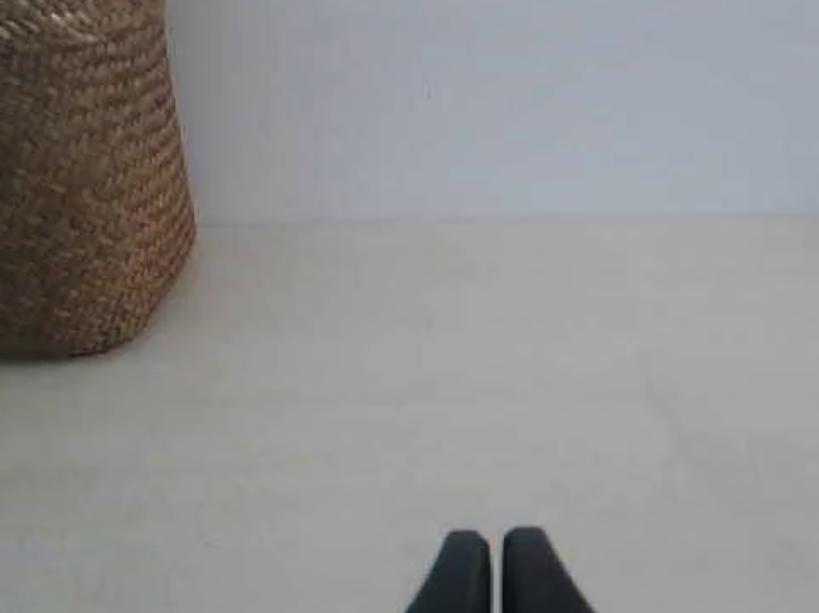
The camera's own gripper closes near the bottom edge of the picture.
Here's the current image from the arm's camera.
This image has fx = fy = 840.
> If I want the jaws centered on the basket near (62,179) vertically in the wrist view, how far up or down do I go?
Up: 0.007m.
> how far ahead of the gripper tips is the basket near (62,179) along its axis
0.353m.
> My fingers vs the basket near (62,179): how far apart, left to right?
Left: 0.227m.
